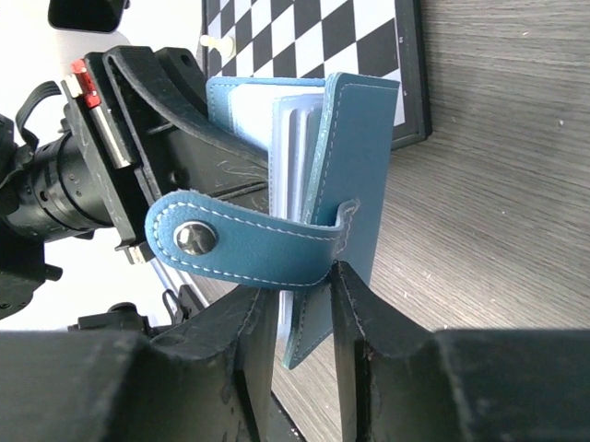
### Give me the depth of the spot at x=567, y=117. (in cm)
18.9 cm.

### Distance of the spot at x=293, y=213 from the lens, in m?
0.131 m.

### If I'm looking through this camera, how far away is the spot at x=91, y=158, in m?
0.185 m.

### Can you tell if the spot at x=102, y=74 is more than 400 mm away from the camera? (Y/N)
N.

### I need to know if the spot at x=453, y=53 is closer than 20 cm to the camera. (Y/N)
N.

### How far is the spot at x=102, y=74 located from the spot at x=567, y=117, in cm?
21.9 cm.

